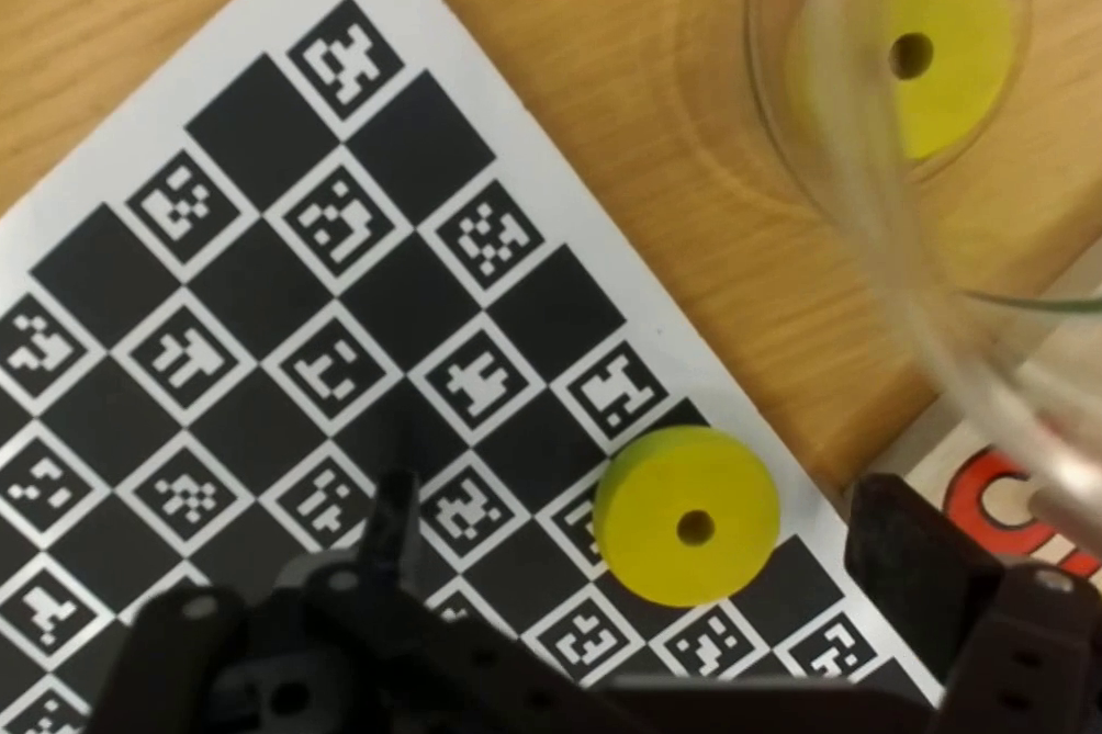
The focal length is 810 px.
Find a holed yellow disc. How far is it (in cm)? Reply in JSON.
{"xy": [690, 499], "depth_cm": 15.6}
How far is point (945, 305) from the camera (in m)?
0.16
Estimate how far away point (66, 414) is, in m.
0.16
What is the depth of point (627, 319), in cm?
15.7
